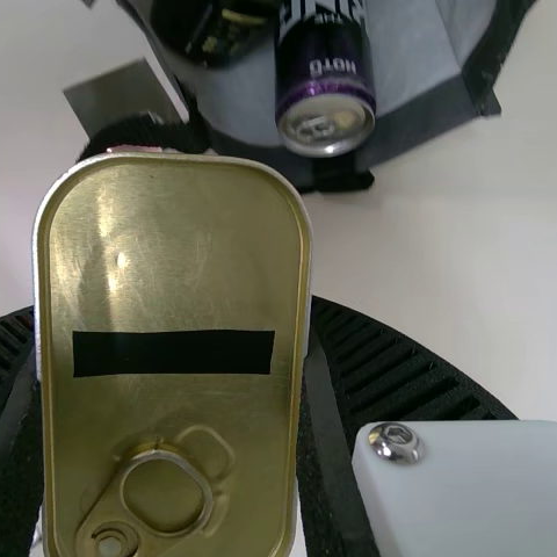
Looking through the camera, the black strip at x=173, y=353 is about 9 cm away.
